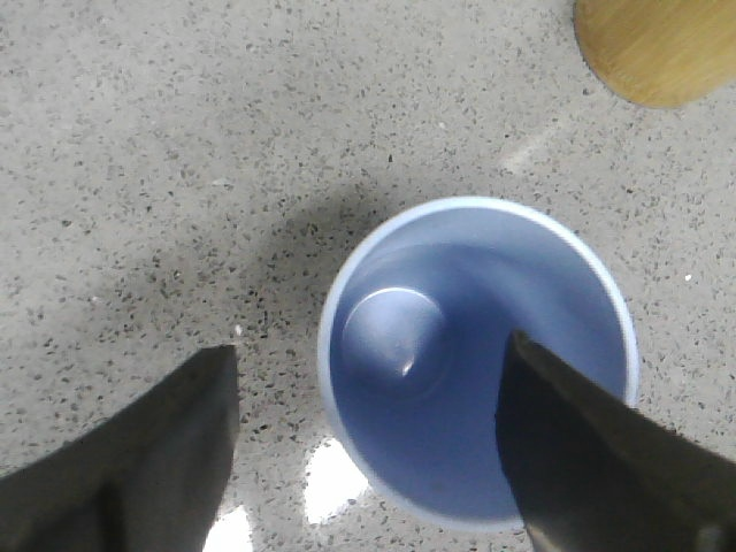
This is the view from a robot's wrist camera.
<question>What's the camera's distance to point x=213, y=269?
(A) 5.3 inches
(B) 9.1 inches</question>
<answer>(B) 9.1 inches</answer>
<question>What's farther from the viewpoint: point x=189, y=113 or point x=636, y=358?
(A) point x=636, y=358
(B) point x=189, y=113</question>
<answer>(B) point x=189, y=113</answer>
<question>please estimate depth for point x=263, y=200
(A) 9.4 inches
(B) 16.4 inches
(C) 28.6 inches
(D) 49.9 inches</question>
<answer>(A) 9.4 inches</answer>
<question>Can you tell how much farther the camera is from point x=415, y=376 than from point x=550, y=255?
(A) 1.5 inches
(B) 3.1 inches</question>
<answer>(B) 3.1 inches</answer>
